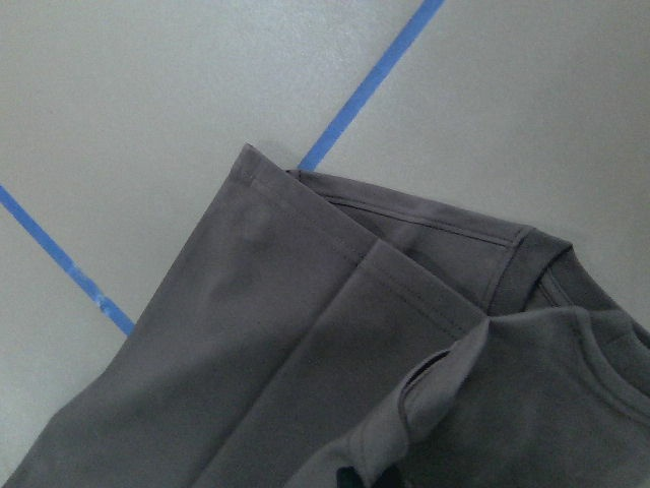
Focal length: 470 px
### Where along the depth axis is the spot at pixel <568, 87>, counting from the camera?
0.251 metres

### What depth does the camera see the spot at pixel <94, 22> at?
0.339 metres

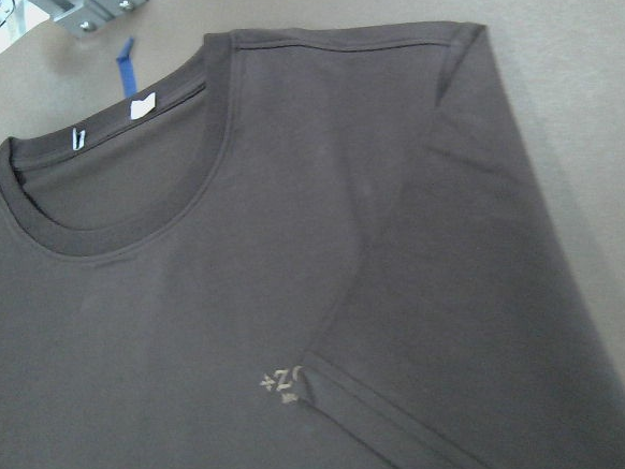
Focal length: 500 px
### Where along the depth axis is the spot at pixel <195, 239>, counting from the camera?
0.287 metres

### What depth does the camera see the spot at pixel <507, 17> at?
0.244 metres

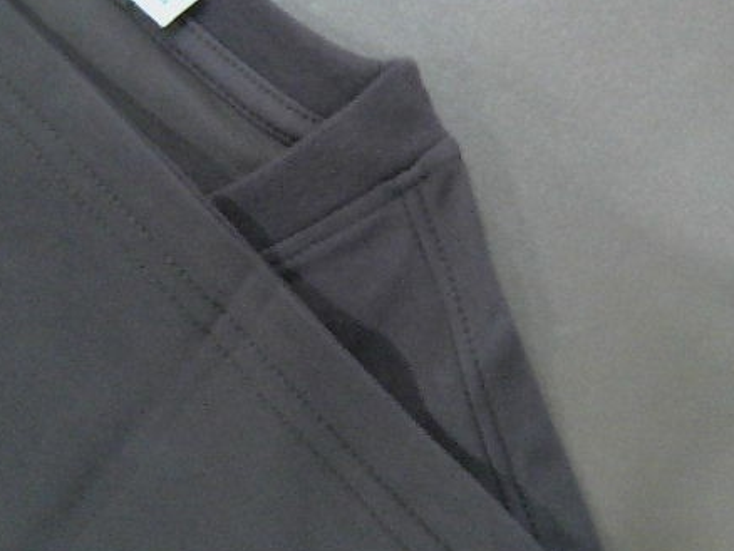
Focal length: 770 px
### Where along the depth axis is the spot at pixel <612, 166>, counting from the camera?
0.158 metres

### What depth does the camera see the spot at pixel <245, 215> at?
0.168 metres

